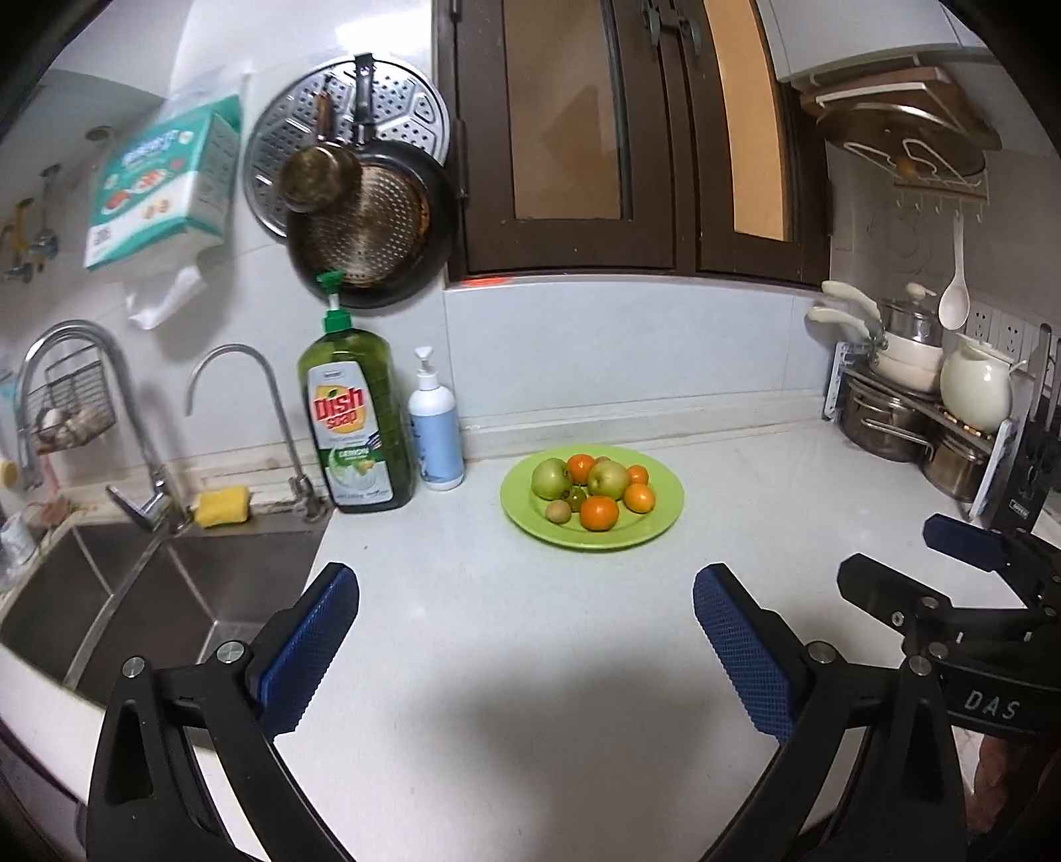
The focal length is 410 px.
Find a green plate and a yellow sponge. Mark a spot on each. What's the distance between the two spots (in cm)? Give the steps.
Green plate: pixel (521, 504), depth ~ 47.3 cm
Yellow sponge: pixel (230, 504), depth ~ 49.3 cm
Offset across the image ~ 44.0 cm
Depth offset = 49.3 - 47.3 = 2.0 cm
Straight-line distance = sqrt(offset across the image**2 + depth offset**2) = sqrt(44.0**2 + 2.0**2) = 44.0 cm
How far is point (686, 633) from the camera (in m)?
0.308
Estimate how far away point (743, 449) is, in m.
0.593
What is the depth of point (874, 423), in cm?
50.6
